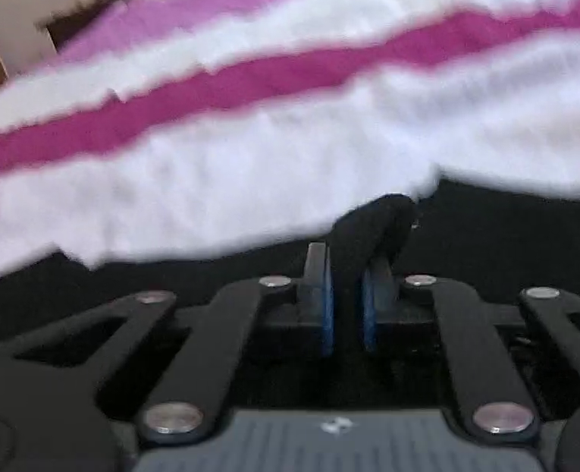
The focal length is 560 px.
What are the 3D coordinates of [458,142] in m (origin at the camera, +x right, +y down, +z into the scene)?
(0.097, -0.053, 0.314)

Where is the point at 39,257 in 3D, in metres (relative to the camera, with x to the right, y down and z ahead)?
(-0.173, 0.021, 0.364)

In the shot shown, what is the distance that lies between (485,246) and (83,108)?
586 millimetres

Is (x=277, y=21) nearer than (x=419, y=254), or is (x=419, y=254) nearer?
(x=419, y=254)

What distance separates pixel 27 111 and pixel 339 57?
0.56 meters

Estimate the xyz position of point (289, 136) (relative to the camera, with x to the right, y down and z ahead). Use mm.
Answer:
(-1, -67, 382)

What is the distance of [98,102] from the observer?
675 millimetres

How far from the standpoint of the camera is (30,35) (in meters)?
2.34

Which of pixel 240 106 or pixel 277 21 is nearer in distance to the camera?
pixel 240 106

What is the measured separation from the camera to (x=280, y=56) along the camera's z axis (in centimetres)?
56.5

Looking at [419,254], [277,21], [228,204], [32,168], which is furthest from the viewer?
[277,21]

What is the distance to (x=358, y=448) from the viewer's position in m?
0.06

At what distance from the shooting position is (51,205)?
1.412 feet

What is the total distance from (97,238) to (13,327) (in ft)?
0.29

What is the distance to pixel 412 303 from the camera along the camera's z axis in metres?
0.10

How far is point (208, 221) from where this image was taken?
13.37 inches

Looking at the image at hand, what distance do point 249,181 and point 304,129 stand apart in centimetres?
5.9

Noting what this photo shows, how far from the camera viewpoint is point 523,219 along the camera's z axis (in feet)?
0.79

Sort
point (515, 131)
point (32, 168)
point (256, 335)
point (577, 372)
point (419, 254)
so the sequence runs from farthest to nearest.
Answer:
point (32, 168), point (515, 131), point (419, 254), point (256, 335), point (577, 372)

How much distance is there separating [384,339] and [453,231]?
0.554 feet

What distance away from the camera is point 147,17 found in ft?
3.83

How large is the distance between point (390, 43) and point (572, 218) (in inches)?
12.39
